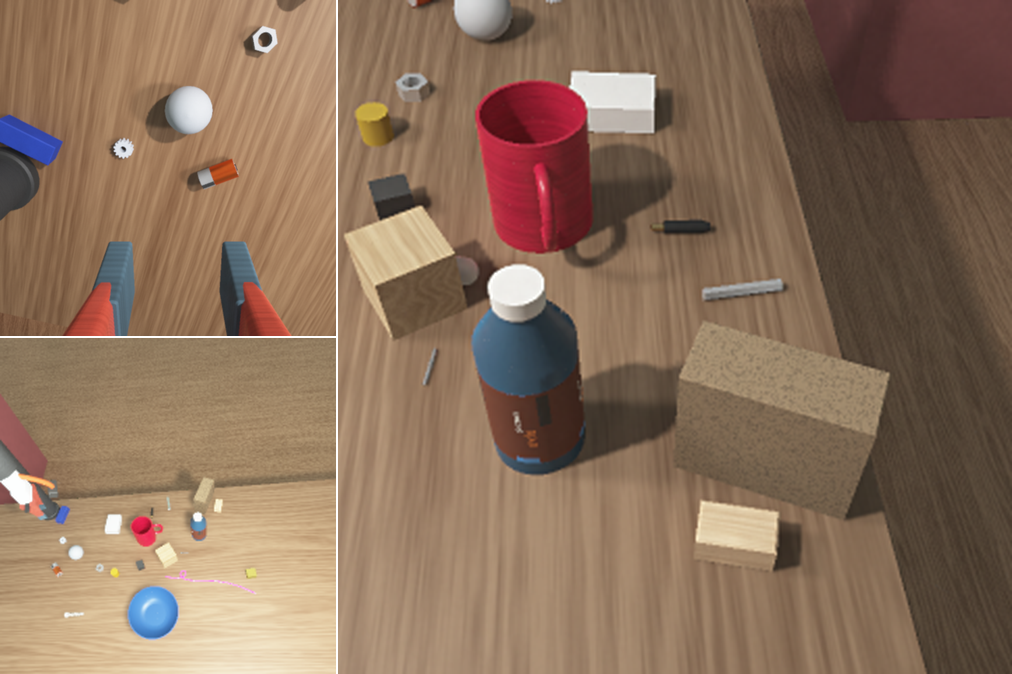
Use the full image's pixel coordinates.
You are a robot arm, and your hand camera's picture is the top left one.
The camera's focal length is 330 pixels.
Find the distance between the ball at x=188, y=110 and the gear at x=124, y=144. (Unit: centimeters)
approx. 11.0 cm

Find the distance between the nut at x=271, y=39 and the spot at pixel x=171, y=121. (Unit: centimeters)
approx. 14.9 cm

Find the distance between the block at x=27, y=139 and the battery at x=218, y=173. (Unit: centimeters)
approx. 24.6 cm

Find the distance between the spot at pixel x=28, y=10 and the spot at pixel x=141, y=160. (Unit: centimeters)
approx. 22.3 cm

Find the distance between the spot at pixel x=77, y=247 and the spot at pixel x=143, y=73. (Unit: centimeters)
approx. 28.4 cm

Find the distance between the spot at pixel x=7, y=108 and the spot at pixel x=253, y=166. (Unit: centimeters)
approx. 33.4 cm

